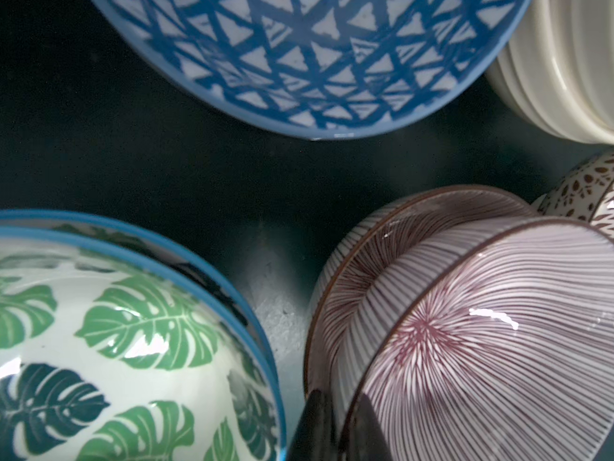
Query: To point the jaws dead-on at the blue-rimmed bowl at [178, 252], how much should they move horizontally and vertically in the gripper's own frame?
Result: 1.7 inches left, 1.8 inches up
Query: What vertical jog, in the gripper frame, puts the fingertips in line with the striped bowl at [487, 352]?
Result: 0.8 inches down
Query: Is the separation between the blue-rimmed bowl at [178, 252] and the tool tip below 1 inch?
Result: Nope
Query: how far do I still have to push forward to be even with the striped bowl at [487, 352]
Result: About 1.6 inches
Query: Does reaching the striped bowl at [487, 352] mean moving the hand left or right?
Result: Right
